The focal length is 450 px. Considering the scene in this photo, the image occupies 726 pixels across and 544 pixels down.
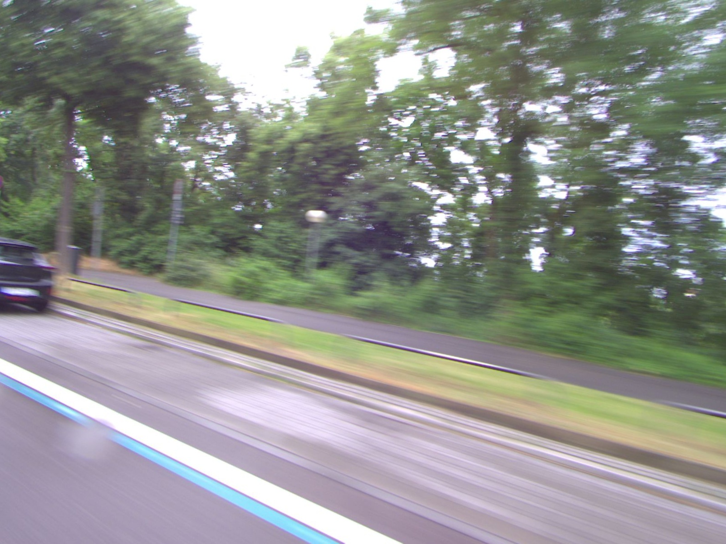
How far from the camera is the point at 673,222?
58.7 ft

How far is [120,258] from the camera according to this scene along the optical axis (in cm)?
2253

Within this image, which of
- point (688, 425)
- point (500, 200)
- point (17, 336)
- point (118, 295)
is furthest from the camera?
point (500, 200)

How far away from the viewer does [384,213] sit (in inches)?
797

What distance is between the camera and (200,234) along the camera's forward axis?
22775mm

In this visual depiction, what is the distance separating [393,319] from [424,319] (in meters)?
0.88

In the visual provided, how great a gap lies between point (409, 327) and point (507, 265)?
335cm

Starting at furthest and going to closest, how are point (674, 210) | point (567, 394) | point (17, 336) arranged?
point (674, 210)
point (17, 336)
point (567, 394)

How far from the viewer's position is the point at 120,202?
24479 millimetres

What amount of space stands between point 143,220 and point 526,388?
21.0 meters

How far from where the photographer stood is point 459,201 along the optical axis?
31.6 meters

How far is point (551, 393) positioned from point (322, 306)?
8.60m

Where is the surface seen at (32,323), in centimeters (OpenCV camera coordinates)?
(-619, 92, 832)

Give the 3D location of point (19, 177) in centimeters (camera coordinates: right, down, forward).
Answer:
(-2266, -597, 2951)

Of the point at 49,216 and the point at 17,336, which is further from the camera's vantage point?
the point at 49,216

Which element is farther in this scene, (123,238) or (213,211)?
(213,211)

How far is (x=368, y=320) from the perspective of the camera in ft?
42.1

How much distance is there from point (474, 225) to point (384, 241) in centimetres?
1490

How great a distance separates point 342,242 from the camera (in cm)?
2078

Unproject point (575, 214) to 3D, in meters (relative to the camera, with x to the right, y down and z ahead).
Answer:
(10.13, -2.66, 21.53)

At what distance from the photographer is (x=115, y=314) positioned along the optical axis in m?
9.24

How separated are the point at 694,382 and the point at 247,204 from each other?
2249 cm

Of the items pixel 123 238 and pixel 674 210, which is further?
pixel 123 238
